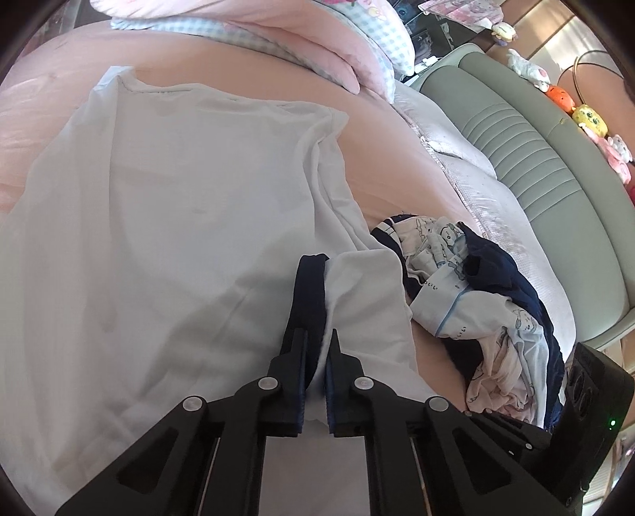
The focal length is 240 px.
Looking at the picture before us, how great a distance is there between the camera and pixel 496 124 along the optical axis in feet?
2.150

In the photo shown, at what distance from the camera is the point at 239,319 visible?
0.392ft

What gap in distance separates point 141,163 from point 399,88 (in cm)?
104.1

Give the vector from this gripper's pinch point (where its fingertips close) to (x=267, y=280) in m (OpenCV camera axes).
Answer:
(-0.026, -0.030, 0.006)

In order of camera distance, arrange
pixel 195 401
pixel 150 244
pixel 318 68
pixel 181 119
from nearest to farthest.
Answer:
1. pixel 195 401
2. pixel 150 244
3. pixel 181 119
4. pixel 318 68

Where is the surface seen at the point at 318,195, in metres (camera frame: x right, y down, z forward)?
(0.004, -0.062, 0.192)

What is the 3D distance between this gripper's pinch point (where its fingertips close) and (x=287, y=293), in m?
0.028

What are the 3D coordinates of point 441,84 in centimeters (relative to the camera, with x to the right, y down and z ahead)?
(67.0, -98.3, 86.8)

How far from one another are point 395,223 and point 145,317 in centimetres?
22.8

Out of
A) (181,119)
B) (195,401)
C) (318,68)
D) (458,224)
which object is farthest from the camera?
(318,68)

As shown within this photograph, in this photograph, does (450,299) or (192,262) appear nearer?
(192,262)

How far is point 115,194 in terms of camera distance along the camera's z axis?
117 millimetres

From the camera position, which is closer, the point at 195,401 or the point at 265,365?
the point at 195,401

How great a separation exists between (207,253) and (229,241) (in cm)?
1.7

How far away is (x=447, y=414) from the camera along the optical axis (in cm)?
5.8

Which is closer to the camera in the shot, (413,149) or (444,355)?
(444,355)

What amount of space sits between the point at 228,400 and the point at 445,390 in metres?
0.195

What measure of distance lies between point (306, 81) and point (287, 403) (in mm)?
569

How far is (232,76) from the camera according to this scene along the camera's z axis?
0.939 feet

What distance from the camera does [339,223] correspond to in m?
0.186

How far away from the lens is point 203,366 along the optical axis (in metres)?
0.099

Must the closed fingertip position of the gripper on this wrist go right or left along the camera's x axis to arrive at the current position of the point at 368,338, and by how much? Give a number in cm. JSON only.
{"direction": "right", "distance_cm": 3.1}

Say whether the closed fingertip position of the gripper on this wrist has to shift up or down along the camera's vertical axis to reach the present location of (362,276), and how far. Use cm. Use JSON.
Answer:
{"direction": "up", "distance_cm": 3.2}

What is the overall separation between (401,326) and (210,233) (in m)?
0.134

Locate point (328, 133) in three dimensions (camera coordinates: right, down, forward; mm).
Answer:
(16, -162, 253)

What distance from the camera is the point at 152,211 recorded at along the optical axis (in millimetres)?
129

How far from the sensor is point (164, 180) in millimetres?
143
